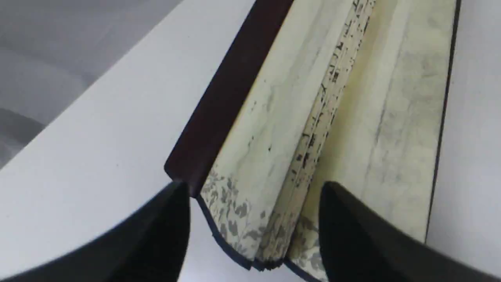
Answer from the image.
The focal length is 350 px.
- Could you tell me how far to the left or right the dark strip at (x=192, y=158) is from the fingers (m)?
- 0.035 m left
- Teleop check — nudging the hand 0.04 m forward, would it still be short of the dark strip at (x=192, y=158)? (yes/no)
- yes
